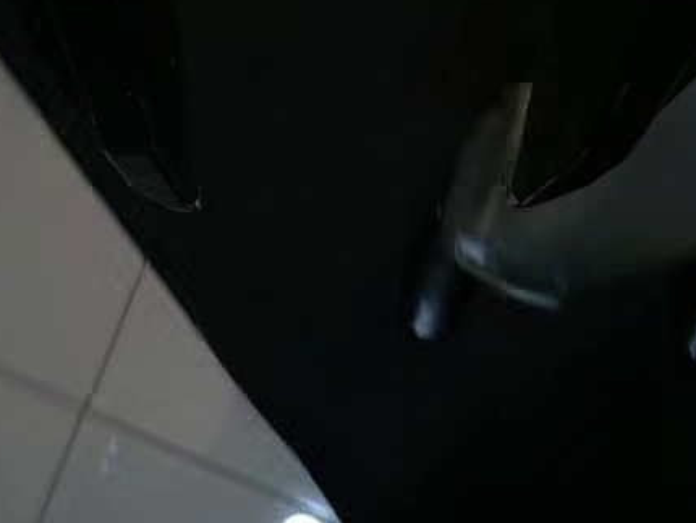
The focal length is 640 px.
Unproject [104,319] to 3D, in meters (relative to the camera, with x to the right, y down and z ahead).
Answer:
(-0.254, 0.061, 0.659)

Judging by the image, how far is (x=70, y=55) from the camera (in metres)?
0.072

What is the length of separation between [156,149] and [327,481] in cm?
58.8

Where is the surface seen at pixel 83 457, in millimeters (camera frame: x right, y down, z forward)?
(-272, 202, 643)

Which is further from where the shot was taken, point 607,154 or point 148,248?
point 148,248

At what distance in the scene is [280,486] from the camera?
62.9 centimetres

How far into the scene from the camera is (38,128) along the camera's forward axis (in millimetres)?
695

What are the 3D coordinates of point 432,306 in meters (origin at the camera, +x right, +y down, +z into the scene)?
(0.079, 0.043, 0.616)

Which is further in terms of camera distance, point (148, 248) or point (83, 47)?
point (148, 248)

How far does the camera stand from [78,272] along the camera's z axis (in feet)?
2.189

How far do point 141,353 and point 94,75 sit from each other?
618 mm

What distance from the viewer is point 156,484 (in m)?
0.636

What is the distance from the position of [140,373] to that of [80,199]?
19.8 cm

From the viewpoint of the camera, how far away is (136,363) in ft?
2.136

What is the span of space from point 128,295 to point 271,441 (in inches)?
8.27

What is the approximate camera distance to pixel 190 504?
24.89 inches

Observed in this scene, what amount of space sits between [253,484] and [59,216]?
1.146 ft

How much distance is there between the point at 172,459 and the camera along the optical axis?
2.094 feet

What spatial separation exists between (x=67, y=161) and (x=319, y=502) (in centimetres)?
44.7

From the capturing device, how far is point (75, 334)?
0.659 meters

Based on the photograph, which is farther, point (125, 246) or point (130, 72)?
point (125, 246)
